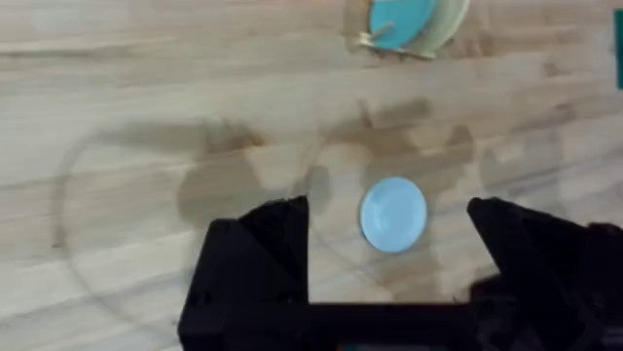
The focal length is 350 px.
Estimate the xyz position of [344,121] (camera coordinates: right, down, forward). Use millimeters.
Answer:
(51, -83, 509)

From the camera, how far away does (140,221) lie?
0.421 meters

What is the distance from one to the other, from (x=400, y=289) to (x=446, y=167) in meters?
0.208

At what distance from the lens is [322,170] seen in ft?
1.641

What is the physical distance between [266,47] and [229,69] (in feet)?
0.193

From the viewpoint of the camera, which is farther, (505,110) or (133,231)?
(505,110)

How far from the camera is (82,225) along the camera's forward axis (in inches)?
15.74

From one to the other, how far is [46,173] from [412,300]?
0.524 metres

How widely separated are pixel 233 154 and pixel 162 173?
8.8 cm

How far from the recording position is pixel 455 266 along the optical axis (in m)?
0.592

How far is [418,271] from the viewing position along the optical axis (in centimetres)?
56.6

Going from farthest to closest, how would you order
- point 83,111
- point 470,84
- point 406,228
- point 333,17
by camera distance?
point 470,84 → point 406,228 → point 333,17 → point 83,111

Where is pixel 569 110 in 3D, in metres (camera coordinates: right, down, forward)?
(0.496, -0.130, 0.672)

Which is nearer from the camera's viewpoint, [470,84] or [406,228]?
[406,228]

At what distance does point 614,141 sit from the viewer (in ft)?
2.373

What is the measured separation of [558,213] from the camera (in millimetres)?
673

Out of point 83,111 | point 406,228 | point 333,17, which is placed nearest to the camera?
point 83,111

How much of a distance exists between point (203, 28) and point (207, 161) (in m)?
0.164

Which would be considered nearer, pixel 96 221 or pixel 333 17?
pixel 96 221

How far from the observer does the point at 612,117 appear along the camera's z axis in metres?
0.717

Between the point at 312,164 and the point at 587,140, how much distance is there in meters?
0.577

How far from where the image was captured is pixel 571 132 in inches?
26.62

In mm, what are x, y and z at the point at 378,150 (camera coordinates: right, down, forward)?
(104, -42, 530)
